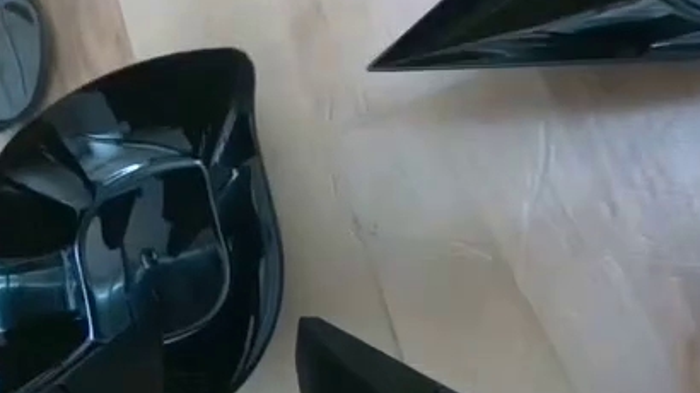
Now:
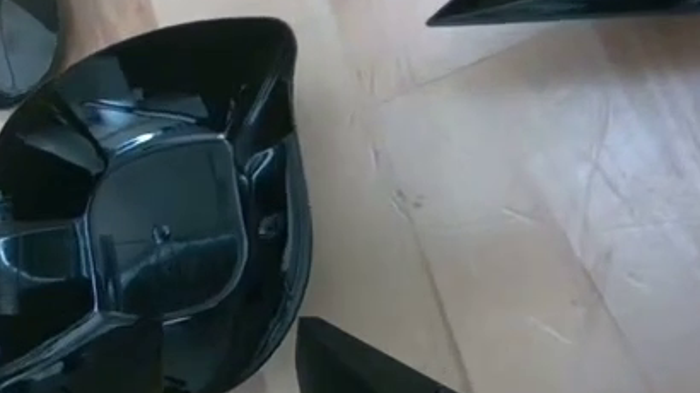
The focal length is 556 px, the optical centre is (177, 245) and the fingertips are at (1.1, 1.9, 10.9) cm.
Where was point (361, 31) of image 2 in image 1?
[321, 62]
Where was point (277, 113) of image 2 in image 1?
[240, 135]
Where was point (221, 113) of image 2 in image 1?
[197, 140]
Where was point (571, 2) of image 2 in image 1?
[504, 49]
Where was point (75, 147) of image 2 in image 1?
[63, 182]
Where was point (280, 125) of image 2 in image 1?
[244, 147]
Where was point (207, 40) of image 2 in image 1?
[179, 73]
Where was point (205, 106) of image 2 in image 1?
[187, 139]
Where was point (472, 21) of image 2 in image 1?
[407, 67]
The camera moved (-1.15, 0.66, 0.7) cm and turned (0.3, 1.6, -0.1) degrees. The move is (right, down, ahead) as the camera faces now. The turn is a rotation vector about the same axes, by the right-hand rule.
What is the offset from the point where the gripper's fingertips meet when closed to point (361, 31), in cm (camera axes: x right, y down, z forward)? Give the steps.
Match in image 1: (321, 62)
Lens distortion: small
Without the rotation = (321, 62) rotated by (-0.3, -1.6, 0.1) degrees = (305, 67)
Disparity in x = 305 − 361 = -56 px
Pixels from centre = 305 − 177 = 128 px
Depth = (focal length × move right − pixels from centre × move ahead) ÷ disparity = (556 × (-1.15) − 128 × 0.7) ÷ (-56) = (-639.4 − 89.6) ÷ (-56) = -729 ÷ (-56) = 13.0 cm
Right of the camera = (x − centre x) × depth ÷ focal length = (361 − 177) × 13.0 ÷ 556 = 4.3 cm
Down from the camera = (y − centre y) × depth ÷ focal length = (31 − 245) × 13.0 ÷ 556 = -5.0 cm
Offset = (right, down, depth) − fingertips = (4.3, -5.0, 13.0) − (1.1, 1.9, 10.9) = (3.2, -6.9, 2.1) cm
Between the fingers? no
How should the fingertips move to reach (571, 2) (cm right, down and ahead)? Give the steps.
Match in image 1: (504, 49)
Lens distortion: small
Without the rotation = (504, 49) rotated by (-0.3, -1.6, 0.1) degrees = (483, 56)
Disparity in x = 483 − 571 = -88 px
Pixels from centre = 483 − 177 = 306 px
Depth = (focal length × move right − pixels from centre × move ahead) ÷ disparity = (556 × (-1.15) − 306 × 0.7) ÷ (-88) = (-639.4 − 214.2) ÷ (-88) = -853.6 ÷ (-88) = 9.7 cm
Right of the camera = (x − centre x) × depth ÷ focal length = (571 − 177) × 9.7 ÷ 556 = 6.9 cm
Down from the camera = (y − centre y) × depth ÷ focal length = (2 − 245) × 9.7 ÷ 556 = -4.2 cm
Offset = (right, down, depth) − fingertips = (6.9, -4.2, 9.7) − (1.1, 1.9, 10.9) = (5.8, -6.1, -1.2) cm
Between the fingers? no
